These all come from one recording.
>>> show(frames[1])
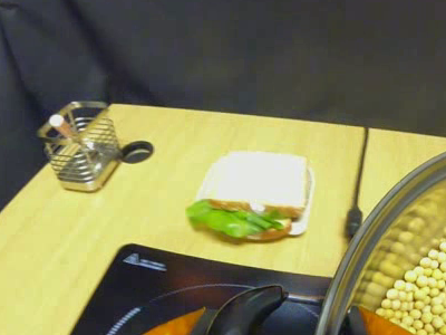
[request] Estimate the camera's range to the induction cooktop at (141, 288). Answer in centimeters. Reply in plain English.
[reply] Measured from the camera, the induction cooktop at (141, 288) is 33 cm away.
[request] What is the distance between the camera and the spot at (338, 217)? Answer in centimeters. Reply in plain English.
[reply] From where the picture was taken, the spot at (338, 217) is about 44 cm away.
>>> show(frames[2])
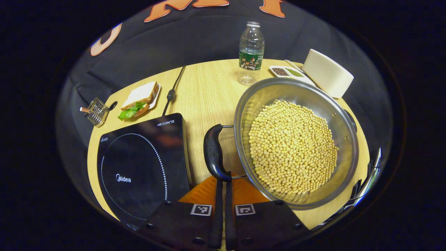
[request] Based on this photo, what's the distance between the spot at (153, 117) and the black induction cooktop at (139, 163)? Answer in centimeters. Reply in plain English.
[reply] The 3D distance between the spot at (153, 117) and the black induction cooktop at (139, 163) comes to 17 cm.
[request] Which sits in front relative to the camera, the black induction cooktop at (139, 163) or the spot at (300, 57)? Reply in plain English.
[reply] The nearer to the camera, of the black induction cooktop at (139, 163) and the spot at (300, 57), is the black induction cooktop at (139, 163).
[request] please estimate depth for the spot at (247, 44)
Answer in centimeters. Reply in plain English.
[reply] The distance between the lens and the spot at (247, 44) is 20 cm.
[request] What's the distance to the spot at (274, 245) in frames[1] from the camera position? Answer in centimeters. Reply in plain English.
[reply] The camera depth at the spot at (274, 245) in frames[1] is 42 cm.
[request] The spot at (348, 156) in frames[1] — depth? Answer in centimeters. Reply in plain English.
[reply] Seen from the camera, the spot at (348, 156) in frames[1] lies at a depth of 55 cm.
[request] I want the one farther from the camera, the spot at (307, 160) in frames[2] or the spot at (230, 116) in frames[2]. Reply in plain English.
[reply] Out of the spot at (307, 160) in frames[2] and the spot at (230, 116) in frames[2], the one further from the camera is the spot at (230, 116) in frames[2].
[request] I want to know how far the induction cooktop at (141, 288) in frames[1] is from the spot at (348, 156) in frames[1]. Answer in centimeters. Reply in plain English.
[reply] The real-world distance between the induction cooktop at (141, 288) in frames[1] and the spot at (348, 156) in frames[1] is approximately 39 cm.
